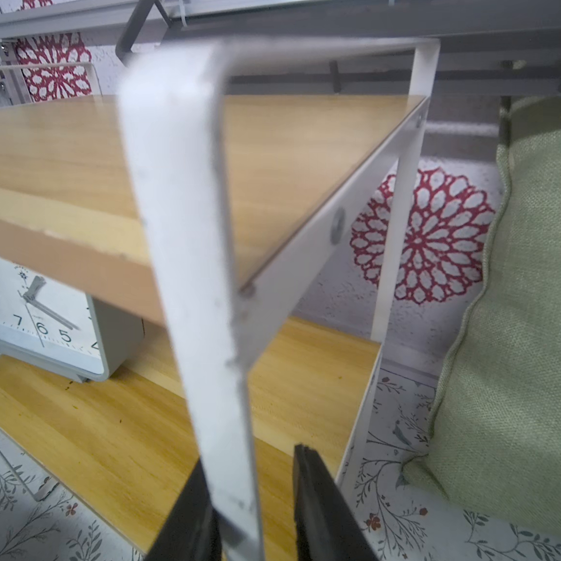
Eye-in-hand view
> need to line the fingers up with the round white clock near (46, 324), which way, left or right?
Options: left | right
left
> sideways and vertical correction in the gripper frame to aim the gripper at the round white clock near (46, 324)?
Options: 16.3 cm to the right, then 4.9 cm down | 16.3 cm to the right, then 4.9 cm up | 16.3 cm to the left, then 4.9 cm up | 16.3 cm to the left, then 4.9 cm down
16.3 cm to the left, then 4.9 cm down
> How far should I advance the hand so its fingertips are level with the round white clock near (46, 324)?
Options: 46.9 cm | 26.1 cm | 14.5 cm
14.5 cm
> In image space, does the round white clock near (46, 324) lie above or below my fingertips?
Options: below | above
above
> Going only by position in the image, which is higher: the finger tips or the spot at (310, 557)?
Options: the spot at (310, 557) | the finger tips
the finger tips
